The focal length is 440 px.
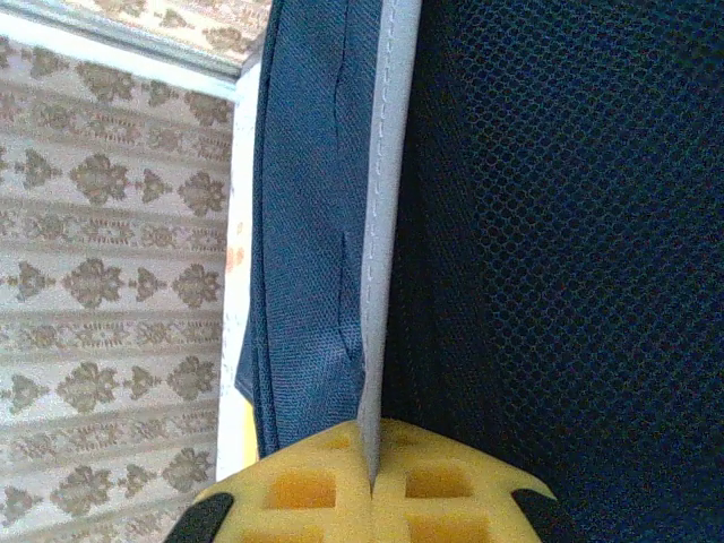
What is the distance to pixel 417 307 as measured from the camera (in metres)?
0.103

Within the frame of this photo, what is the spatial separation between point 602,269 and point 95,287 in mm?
655

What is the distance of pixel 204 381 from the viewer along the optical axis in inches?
27.01

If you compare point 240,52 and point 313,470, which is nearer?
point 313,470

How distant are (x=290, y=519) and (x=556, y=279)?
0.224ft

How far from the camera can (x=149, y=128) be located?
63.0cm

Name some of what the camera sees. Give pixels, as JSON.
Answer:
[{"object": "backpack", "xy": [307, 227]}]

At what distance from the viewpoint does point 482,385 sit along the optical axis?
0.098 meters

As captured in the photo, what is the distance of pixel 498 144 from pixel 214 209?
65.0cm

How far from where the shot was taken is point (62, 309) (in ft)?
1.885

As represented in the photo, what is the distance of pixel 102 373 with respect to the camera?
60.3 cm

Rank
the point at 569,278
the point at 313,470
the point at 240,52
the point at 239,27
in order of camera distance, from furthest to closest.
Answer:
the point at 240,52, the point at 239,27, the point at 569,278, the point at 313,470

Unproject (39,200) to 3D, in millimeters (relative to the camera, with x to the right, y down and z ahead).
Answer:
(-415, -90, 556)

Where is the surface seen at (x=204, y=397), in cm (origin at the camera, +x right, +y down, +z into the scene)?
(-25.1, 19.7, 68.6)

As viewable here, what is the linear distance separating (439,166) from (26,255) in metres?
0.629

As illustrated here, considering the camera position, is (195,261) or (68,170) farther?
(195,261)

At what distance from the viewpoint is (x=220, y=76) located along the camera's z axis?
0.658m

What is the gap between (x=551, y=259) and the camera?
0.094m
